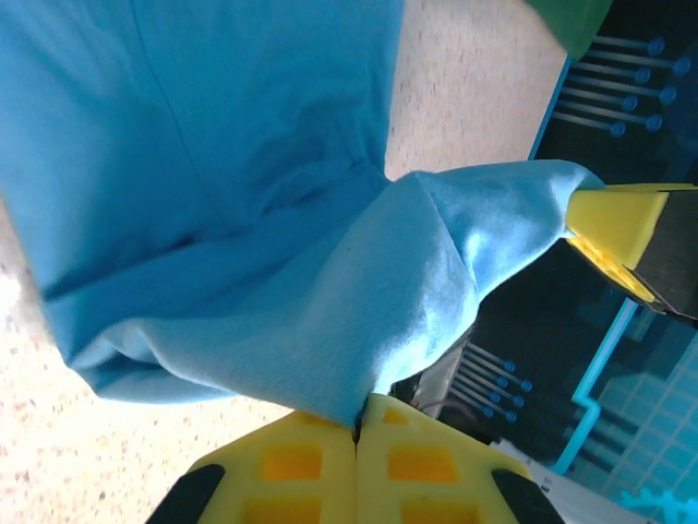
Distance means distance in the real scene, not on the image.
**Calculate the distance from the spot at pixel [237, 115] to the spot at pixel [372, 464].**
around 19.0cm

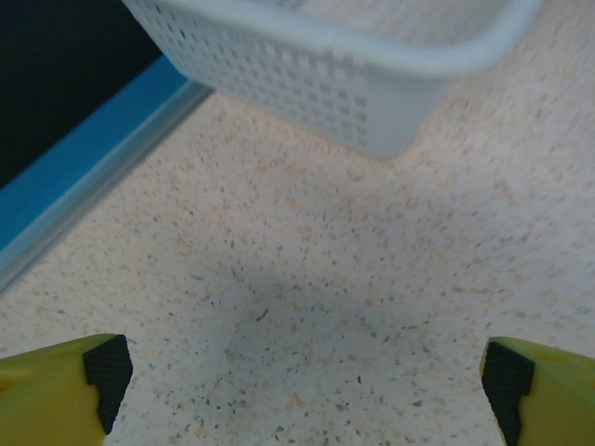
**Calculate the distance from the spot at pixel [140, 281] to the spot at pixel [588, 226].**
around 26.5cm

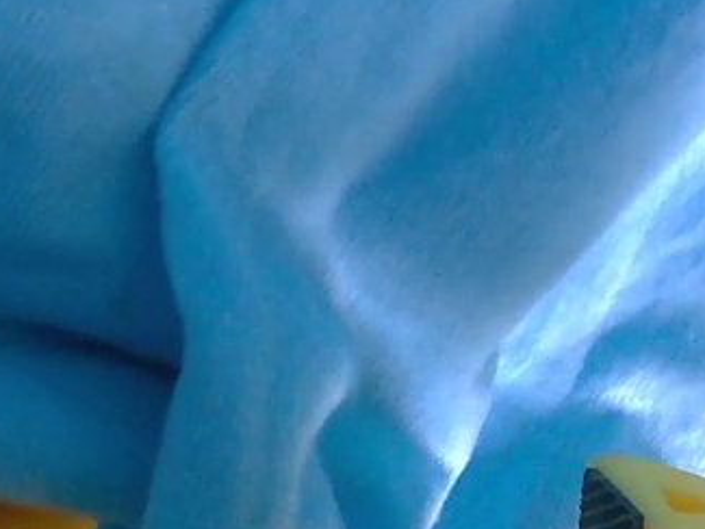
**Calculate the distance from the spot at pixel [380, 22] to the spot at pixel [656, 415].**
around 8.4cm

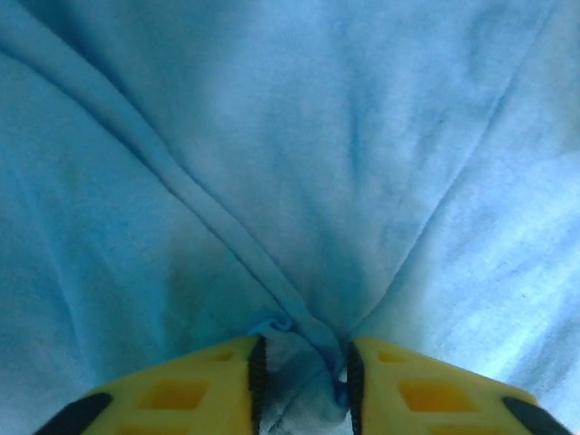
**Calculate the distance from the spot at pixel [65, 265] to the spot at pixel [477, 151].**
around 9.5cm

